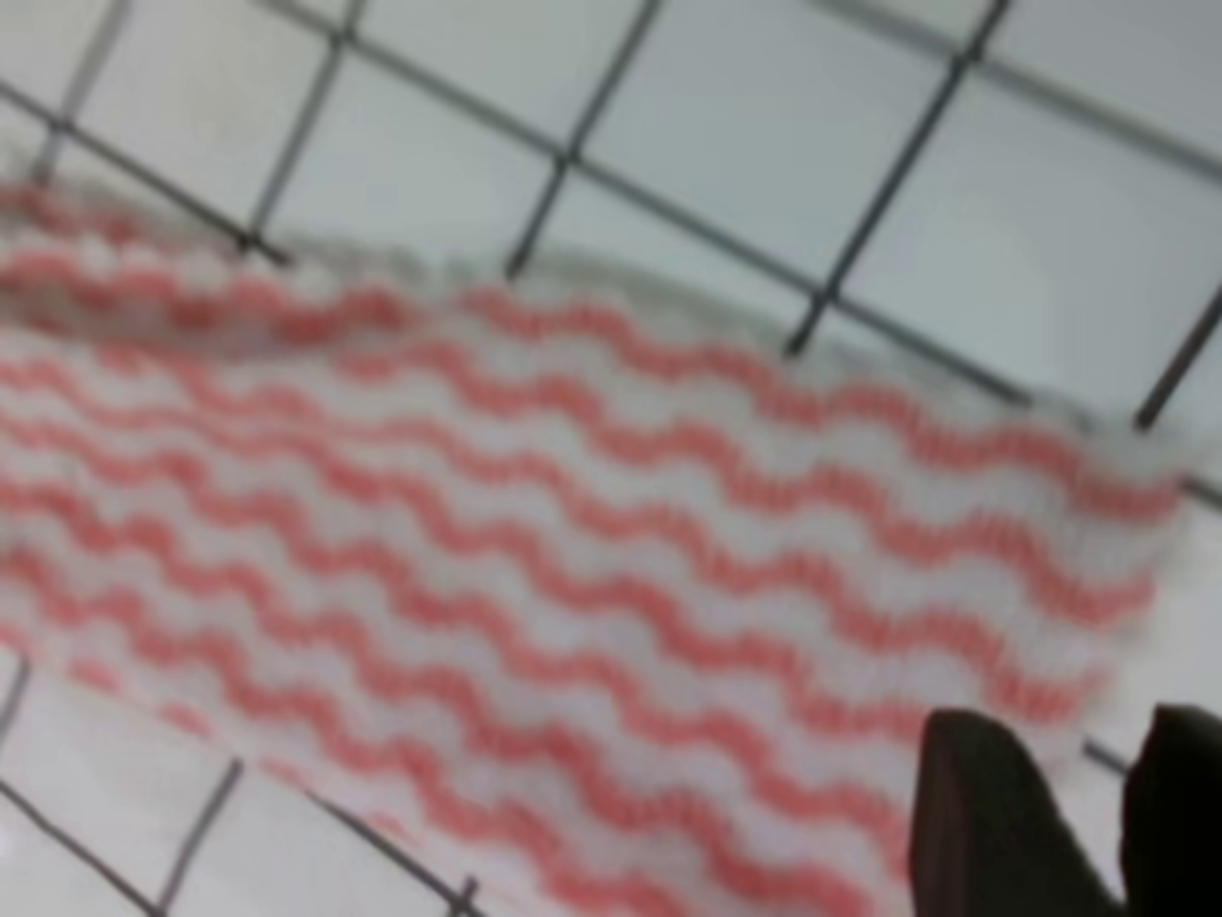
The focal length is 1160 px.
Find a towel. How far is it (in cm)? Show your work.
Location: (575, 554)
Opposite edges: (465, 837), (605, 305)
Apparent size = √((605 - 465)² + (837 - 305)²) = 550 px
True size ≈ 9.4 cm
Depth = focal length × true size / apparent size = 1160 × 9.4 / 550 = 19.8 cm
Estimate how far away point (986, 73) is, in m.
0.176
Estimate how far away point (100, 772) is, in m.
0.226
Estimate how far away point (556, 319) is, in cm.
19.4
